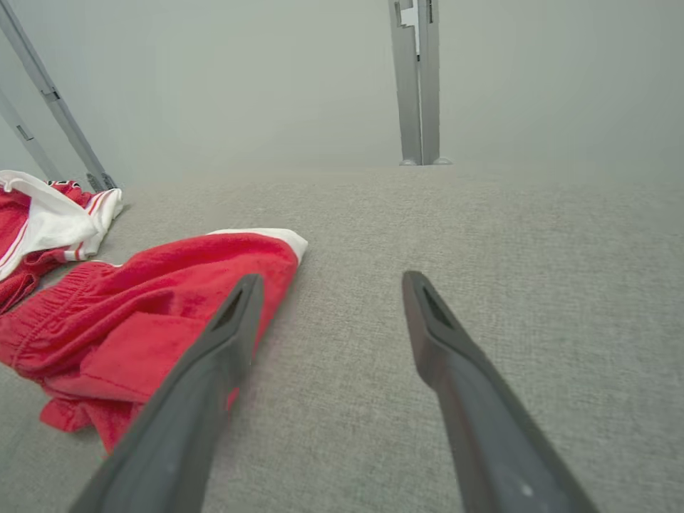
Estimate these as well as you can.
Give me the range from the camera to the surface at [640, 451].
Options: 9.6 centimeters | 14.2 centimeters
14.2 centimeters
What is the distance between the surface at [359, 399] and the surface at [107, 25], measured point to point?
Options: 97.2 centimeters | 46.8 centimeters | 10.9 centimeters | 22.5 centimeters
97.2 centimeters
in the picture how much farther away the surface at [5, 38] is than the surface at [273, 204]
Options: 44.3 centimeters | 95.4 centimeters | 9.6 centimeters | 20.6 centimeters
44.3 centimeters
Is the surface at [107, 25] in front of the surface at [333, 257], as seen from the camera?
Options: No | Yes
No
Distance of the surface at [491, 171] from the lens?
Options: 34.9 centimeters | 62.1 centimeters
34.9 centimeters
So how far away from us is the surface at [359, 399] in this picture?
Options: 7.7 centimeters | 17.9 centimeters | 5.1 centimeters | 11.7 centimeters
17.9 centimeters
